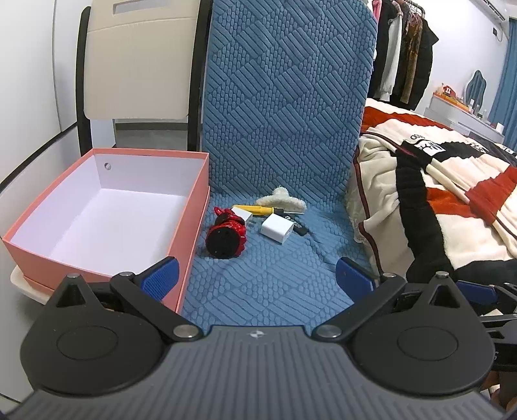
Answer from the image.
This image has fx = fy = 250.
Teleop here, how wide is the white block at column 277, row 228 so I can set the jaws, in centimetres?
5.7

